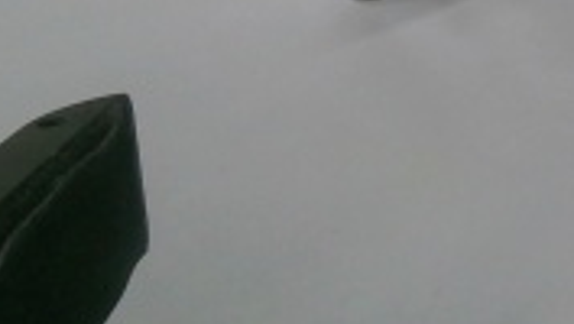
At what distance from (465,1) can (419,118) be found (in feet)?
0.306

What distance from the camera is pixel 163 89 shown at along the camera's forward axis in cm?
27.8

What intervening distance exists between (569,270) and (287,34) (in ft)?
0.516

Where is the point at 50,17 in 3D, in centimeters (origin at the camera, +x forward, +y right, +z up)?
(31.9, -10.1, 6.3)

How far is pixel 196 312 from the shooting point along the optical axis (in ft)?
0.663

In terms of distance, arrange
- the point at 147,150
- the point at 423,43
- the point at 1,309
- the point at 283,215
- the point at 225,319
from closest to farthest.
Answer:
the point at 1,309
the point at 225,319
the point at 283,215
the point at 147,150
the point at 423,43

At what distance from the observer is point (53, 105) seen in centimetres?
27.2

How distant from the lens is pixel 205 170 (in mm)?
243

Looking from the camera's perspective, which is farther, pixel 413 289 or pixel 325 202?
pixel 325 202

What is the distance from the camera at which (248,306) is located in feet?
0.665

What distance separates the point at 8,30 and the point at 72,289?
0.851 ft

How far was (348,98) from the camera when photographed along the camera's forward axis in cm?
26.9

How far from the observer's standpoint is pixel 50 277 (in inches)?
3.00

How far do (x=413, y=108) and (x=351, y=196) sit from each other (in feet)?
0.169

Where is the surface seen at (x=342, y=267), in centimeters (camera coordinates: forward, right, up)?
(21.0, 1.7, -3.0)

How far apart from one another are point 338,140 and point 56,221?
0.591ft

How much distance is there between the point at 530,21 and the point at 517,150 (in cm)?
9.4

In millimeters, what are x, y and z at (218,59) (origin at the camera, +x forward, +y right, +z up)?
(292, -27, 42)

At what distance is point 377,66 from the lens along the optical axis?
28.4cm

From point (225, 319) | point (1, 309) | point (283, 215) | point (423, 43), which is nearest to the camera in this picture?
point (1, 309)

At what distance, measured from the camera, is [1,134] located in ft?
0.856

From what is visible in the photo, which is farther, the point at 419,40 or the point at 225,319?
the point at 419,40

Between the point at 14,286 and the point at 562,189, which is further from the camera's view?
the point at 562,189
